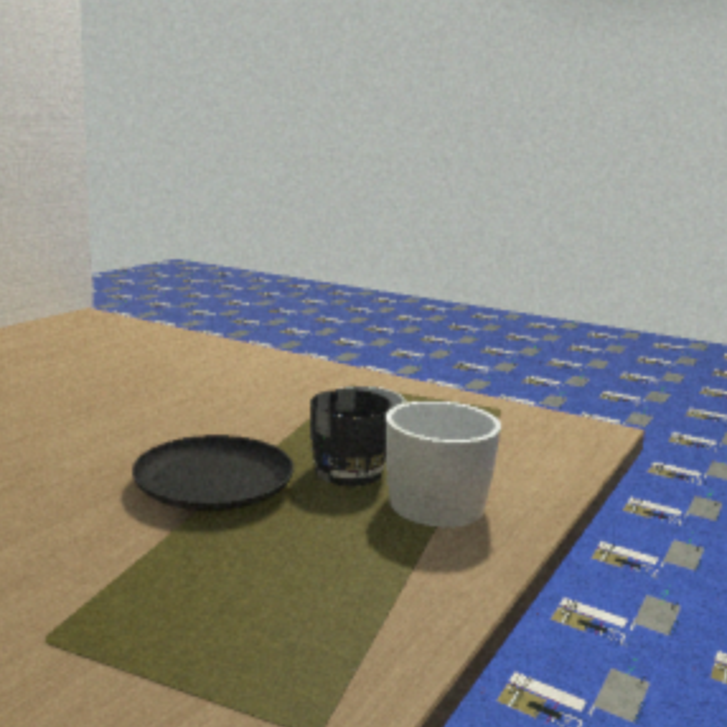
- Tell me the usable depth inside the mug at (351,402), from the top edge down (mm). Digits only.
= 71
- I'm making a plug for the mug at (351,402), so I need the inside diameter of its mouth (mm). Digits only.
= 79
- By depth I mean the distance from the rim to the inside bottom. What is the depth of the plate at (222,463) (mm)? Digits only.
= 15
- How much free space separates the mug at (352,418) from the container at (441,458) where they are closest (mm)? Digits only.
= 11
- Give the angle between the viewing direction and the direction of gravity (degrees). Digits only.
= 73
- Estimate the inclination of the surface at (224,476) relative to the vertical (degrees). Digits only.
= 90
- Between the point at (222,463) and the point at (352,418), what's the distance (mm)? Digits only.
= 147
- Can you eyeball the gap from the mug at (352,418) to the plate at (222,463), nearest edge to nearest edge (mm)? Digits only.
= 23
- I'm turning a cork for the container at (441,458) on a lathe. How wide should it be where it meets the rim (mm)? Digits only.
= 91
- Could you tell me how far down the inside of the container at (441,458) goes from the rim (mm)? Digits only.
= 80
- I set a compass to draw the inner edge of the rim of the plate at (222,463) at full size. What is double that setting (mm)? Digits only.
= 147
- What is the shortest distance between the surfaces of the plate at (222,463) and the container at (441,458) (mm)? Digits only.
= 88
